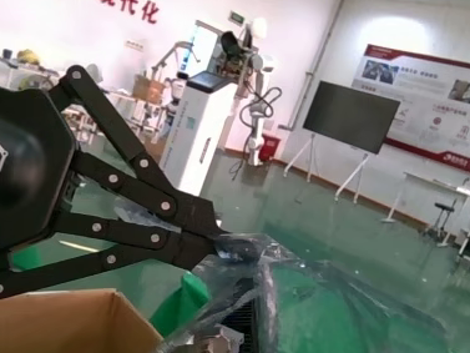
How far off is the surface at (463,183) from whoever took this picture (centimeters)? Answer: About 748.5 centimeters
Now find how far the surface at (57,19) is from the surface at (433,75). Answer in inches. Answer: About 214.7 inches
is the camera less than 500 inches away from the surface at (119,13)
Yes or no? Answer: Yes
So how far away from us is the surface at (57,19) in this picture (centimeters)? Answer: About 613.4 centimeters
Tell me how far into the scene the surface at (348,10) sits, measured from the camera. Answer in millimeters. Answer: About 8503 millimeters
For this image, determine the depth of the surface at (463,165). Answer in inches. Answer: About 295.8 inches
